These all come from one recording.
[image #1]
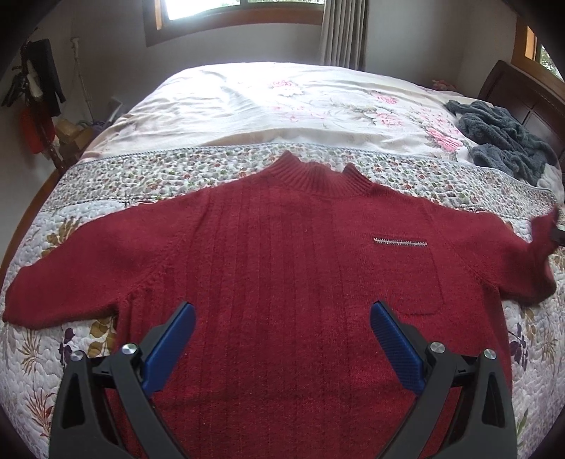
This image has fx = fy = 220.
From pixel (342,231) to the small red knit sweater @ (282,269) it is 8.8 cm.
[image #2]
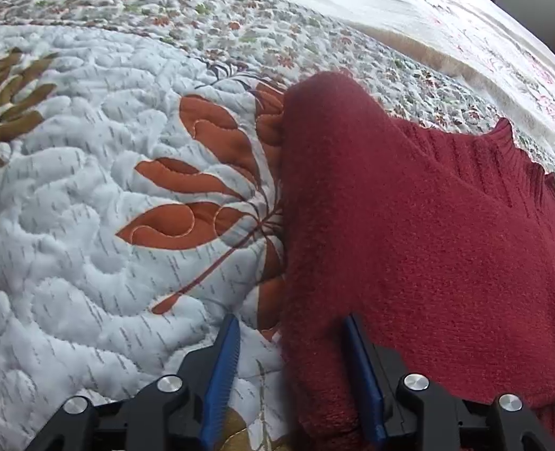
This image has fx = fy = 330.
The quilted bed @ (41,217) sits 9.7 cm from the camera.
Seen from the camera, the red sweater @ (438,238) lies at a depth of 14.9 cm.
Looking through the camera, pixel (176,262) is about 11.4 cm away.
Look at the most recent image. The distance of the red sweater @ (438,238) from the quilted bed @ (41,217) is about 17.5 cm.
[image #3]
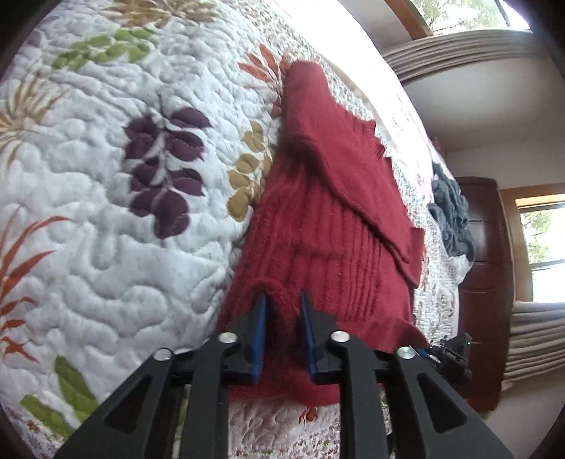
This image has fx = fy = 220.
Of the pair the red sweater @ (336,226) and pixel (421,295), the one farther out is pixel (421,295).
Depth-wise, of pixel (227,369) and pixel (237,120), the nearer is pixel (227,369).
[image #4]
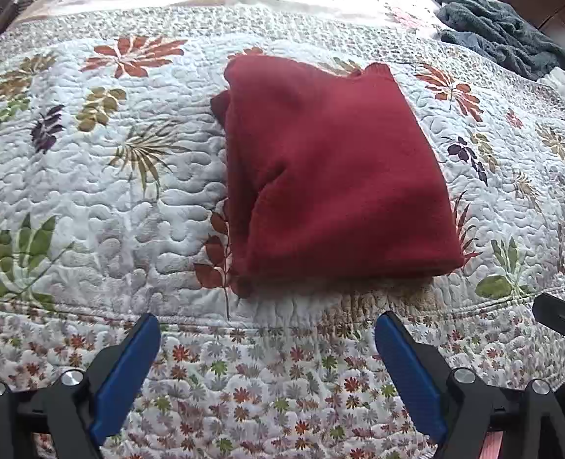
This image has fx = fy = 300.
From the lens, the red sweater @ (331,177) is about 23.8 cm away.
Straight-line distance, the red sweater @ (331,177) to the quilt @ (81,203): 21.4 cm.
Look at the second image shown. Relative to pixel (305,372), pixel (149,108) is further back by 4.3 cm.
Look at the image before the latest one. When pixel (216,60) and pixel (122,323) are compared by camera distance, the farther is pixel (216,60).
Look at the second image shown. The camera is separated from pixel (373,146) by 14.6 cm.
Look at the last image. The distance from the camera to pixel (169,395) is 18.3 cm.
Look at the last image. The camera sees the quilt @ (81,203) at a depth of 21.8 cm.
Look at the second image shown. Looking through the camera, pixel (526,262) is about 16.8 cm away.
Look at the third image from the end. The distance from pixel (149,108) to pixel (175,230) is 6.5 cm.
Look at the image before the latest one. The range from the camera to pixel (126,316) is 8.2 cm.
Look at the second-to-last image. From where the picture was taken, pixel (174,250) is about 10.0 cm away.
